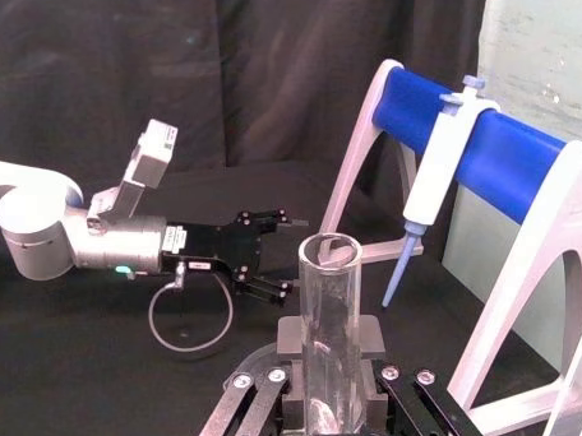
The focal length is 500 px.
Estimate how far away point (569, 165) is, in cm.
34.6
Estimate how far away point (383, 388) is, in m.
0.137
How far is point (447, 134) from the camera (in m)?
0.432
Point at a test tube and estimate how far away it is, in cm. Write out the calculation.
Location: (329, 365)
Endpoints: (303, 334), (358, 333)
Size in pixels = √((358 - 303)² + (334 - 333)²) = 55 px
Physical size ≈ 1.5 cm
Distance = focal length × physical size / size in pixels = 500 × 1.5 / 55 = 13.6 cm
